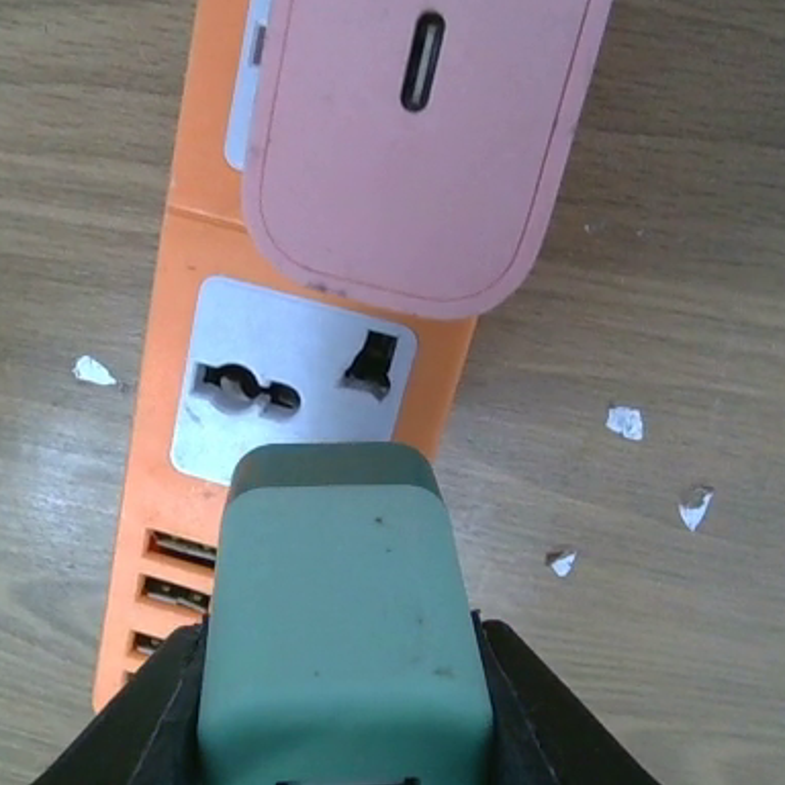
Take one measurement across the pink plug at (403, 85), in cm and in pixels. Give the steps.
Actual span ≈ 2.7 cm
Opposite edges: (262, 60), (578, 116)
Span in the image = √((578 − 262)² + (116 − 60)²) = 321 px
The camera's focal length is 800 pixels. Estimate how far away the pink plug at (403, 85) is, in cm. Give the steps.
Distance = focal length × actual span ÷ span in the image = 800 × 2.7 ÷ 321 = 6.7 cm
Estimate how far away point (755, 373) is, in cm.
14.1
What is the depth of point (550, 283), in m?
0.142
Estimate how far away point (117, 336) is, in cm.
16.0
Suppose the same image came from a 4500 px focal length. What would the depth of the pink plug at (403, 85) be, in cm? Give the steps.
Distance = focal length × actual span ÷ span in the image = 4500 × 2.7 ÷ 321 = 37.9 cm
